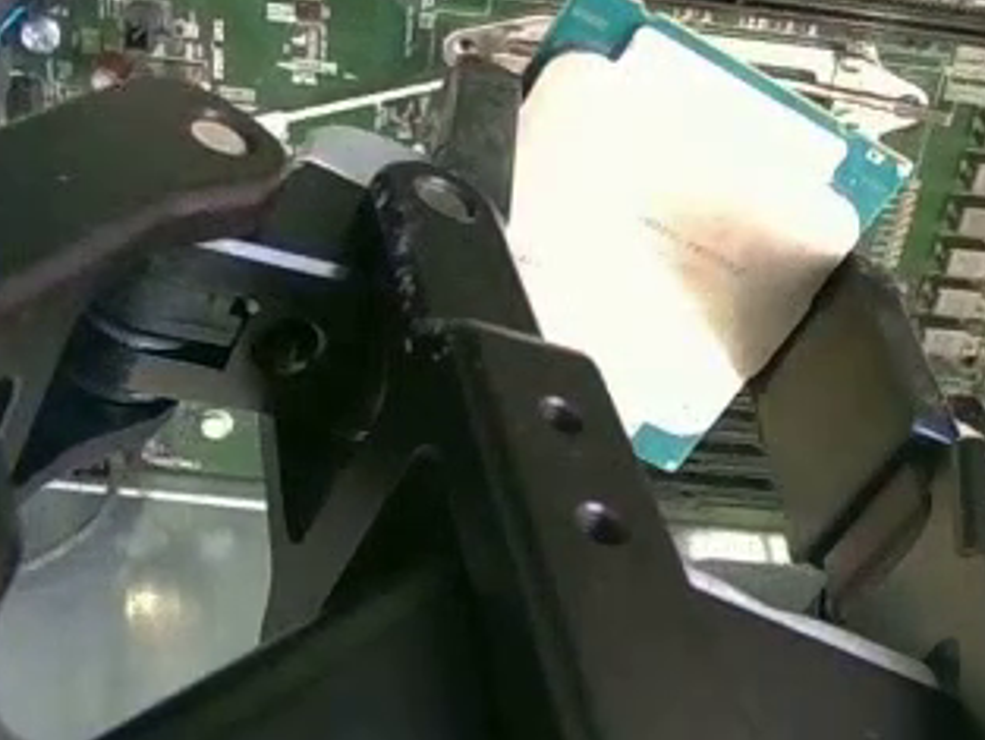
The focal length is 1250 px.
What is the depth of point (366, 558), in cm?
9.3
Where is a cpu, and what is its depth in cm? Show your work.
Position in the image: (684, 228)
Opposite edges: (520, 107), (795, 328)
Apparent span = √((795 − 520)² + (328 − 107)²) = 353 px
Actual span ≈ 4.3 cm
Depth = focal length × actual span / apparent span = 1250 × 4.3 / 353 = 15.2 cm
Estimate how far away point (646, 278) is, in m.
0.148
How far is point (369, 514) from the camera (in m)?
0.094
